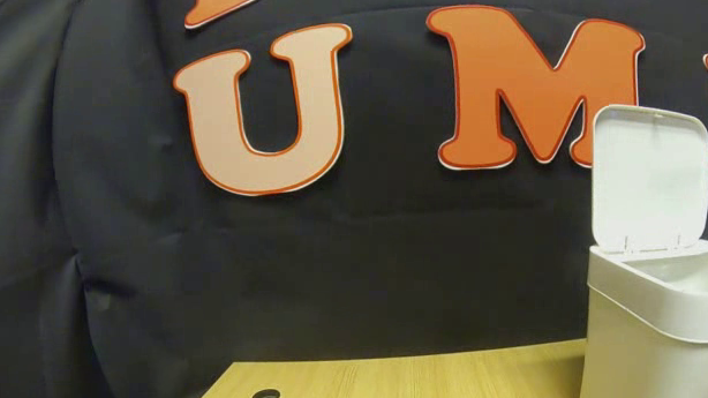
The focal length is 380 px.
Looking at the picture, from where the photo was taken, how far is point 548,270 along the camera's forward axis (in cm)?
52.6

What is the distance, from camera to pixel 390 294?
57.7cm

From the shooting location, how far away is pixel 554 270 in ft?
1.72

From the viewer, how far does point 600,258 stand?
32.7 cm

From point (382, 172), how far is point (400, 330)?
0.991 ft

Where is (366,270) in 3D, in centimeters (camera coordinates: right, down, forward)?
(1.9, 12.8, 57.5)

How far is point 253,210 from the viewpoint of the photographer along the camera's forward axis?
0.59m

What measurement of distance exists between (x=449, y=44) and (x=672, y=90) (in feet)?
1.36

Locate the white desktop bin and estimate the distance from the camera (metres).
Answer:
[672,374], 0.192 metres

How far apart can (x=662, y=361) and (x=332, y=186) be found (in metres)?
0.50

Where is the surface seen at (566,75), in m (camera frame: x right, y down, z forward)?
(0.315, -0.246, 0.490)

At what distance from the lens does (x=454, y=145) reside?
532mm

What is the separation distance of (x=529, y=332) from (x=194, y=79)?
772 millimetres

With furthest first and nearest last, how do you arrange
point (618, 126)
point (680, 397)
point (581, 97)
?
point (581, 97), point (618, 126), point (680, 397)

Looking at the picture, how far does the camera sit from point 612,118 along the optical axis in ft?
1.16

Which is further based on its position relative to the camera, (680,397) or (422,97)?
(422,97)

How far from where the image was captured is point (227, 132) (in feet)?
1.90

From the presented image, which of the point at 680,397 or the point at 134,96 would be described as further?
the point at 134,96
